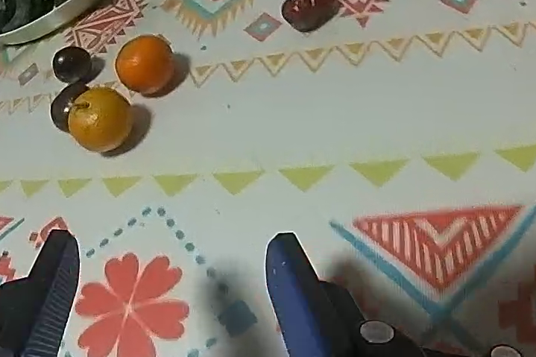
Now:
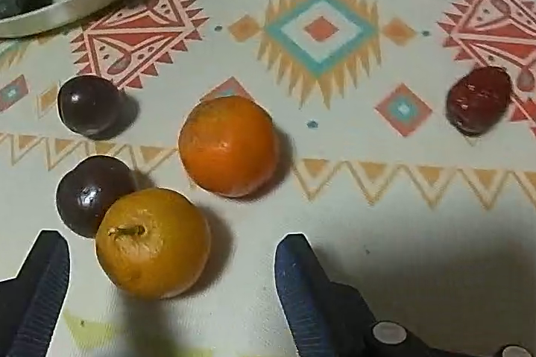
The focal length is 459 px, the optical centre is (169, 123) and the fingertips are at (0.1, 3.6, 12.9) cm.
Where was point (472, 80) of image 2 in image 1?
out of view
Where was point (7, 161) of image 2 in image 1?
[26, 111]
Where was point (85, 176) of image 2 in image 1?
[65, 94]
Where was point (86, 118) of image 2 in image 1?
[69, 70]
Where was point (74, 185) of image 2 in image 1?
[61, 104]
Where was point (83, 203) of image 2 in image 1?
[65, 111]
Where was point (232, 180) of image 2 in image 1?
[143, 79]
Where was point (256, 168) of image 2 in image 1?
[157, 72]
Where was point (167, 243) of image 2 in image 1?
[102, 111]
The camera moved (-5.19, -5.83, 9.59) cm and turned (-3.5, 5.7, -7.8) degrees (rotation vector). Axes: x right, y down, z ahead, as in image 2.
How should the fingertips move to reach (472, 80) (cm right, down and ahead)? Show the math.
Match in image 1: out of view, so can't triangulate
Depth by eye: about 13.5 cm
Right of the camera: about 10.6 cm
Down from the camera: about -1.5 cm
From the fingertips = (right, down, depth) - fingertips = (10.6, -1.5, 13.5) - (0.1, 3.6, 12.9) = (10.5, -5.1, 0.6) cm
Between the fingers? no
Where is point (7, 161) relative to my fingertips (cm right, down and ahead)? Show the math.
Match in image 1: (26, 111)
Lens distortion: small
With the camera's turn undone = (26, 111) rotated by (3.5, -5.7, 7.8) degrees = (-22, 59)
Parallax in y = 59 - 161 = -102 px
Pixels from centre = 59 - 123 = -64 px
Depth = (focal length * move down - pixels from centre * move ahead) / parallax = (459 * (-5.83) - (-64) * 9.59) / (-102) = (-2675.97 - (-613.76)) / (-102) = -2062.21 / (-102) = 20.2 cm
Right of the camera: about -7.5 cm
Down from the camera: about 1.7 cm
From the fingertips = (right, down, depth) - fingertips = (-7.5, 1.7, 20.2) - (0.1, 3.6, 12.9) = (-7.6, -1.9, 7.3) cm
Between the fingers? no
